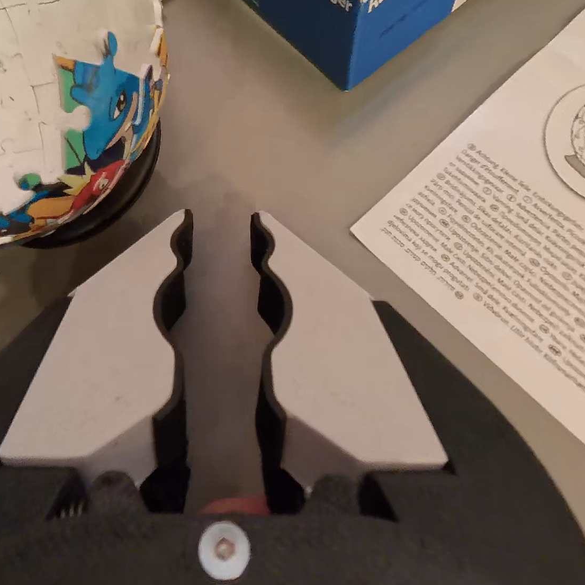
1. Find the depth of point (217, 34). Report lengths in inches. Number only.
7
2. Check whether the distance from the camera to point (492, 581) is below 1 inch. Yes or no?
no
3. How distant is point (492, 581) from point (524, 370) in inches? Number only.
4
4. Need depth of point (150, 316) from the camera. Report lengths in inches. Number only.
3
